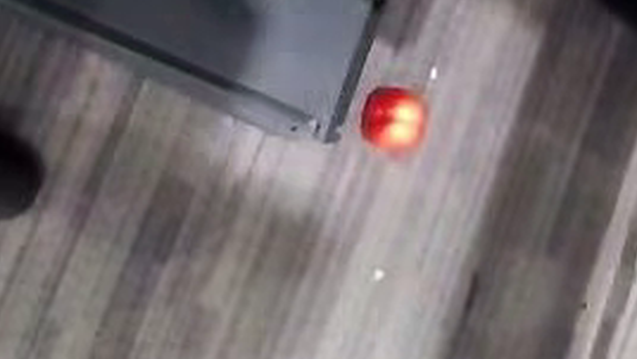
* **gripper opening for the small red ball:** 6.4 centimeters
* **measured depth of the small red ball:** 64.9 centimeters
